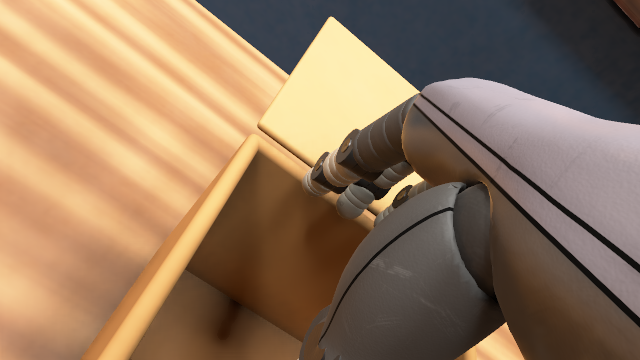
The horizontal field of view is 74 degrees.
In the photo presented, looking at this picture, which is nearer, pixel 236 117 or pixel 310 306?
pixel 310 306

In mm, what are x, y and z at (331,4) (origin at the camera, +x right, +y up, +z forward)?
(39, 603, 1466)

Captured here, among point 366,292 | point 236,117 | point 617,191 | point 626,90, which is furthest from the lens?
point 626,90

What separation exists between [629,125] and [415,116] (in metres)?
0.05

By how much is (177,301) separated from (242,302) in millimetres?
46

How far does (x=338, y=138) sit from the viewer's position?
24.3cm

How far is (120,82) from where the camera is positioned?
1.181ft

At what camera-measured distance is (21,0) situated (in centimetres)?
34.6

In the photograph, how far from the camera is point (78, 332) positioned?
24.4cm

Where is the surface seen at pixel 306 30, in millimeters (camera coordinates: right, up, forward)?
(-49, 541, 1545)

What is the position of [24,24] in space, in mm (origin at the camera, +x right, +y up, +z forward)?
(-232, 122, 335)

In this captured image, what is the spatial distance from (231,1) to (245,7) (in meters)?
0.06

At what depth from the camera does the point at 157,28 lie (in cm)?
42.4

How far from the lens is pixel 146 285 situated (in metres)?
0.14

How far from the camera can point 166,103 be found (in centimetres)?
37.8

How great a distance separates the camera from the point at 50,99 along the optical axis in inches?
12.33

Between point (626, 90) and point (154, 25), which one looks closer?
point (154, 25)

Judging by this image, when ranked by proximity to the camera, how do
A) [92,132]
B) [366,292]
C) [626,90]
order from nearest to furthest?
[366,292], [92,132], [626,90]

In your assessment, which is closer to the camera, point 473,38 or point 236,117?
point 236,117

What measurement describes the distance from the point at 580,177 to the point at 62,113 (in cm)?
34.3

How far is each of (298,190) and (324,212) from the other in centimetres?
1.9

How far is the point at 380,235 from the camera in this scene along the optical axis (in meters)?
0.09

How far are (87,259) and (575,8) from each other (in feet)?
4.90
